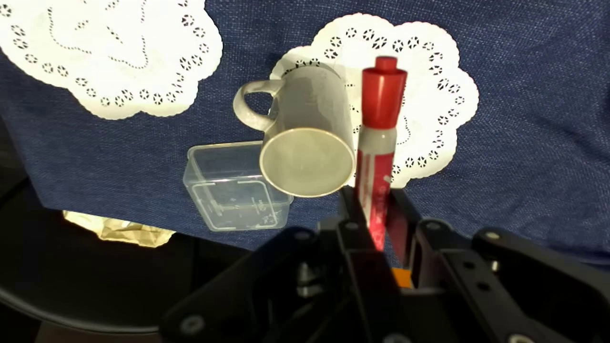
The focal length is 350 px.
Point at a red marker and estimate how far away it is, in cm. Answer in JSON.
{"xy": [384, 79], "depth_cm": 14.1}
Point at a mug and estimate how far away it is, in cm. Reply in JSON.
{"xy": [306, 160], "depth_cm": 32.3}
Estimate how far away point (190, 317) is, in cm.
8.4
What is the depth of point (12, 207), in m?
0.690
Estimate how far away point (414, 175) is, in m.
0.478
